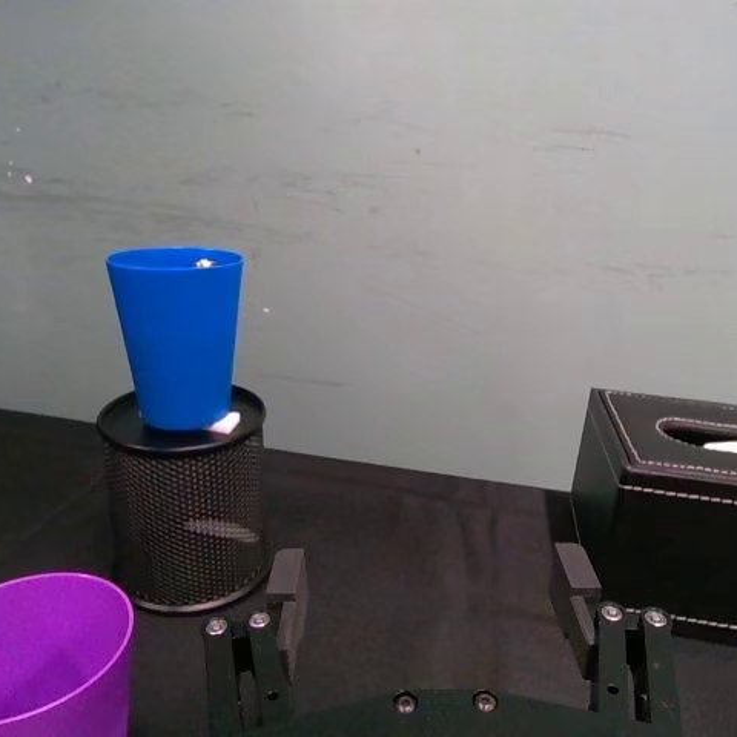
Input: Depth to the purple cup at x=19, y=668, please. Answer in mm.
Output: Around 211 millimeters
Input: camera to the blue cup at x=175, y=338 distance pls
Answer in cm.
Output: Around 27.2 centimeters
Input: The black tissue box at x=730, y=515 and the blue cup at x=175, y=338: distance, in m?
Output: Around 0.276 meters
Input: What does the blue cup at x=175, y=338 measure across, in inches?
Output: Around 2.0 inches
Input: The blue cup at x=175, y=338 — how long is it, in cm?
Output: Around 9.5 centimeters
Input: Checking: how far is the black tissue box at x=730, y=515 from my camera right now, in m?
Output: Around 0.292 meters
